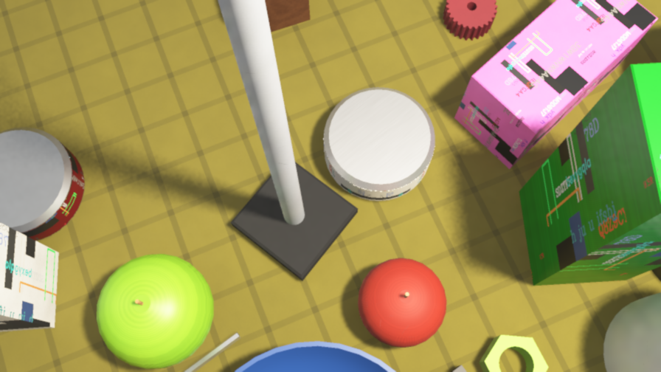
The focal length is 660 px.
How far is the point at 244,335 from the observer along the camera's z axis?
49.2 centimetres

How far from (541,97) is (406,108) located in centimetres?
10.0

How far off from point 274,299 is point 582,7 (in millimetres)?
315

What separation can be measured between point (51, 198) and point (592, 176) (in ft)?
1.226

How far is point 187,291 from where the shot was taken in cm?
44.0

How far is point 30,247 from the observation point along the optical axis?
464mm

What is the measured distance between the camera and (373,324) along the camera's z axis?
45.0 cm

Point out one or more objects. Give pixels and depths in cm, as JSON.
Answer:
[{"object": "gear", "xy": [469, 17], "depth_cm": 55.0}, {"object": "box", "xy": [548, 71], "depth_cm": 47.1}, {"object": "can", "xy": [378, 143], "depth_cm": 50.0}]

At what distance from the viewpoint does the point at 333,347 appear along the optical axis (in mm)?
441

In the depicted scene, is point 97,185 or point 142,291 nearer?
point 142,291

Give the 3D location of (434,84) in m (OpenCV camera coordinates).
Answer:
(0.087, -0.085, 0.553)

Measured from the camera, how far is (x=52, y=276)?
0.498 metres

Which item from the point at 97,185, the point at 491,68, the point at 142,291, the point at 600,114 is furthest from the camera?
the point at 97,185

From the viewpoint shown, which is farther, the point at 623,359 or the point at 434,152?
the point at 434,152

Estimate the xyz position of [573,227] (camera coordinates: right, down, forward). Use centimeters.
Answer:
(15.1, 2.6, 41.0)

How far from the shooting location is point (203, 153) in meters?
0.536

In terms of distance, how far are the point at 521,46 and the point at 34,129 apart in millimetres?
372

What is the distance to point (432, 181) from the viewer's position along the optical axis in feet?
1.728
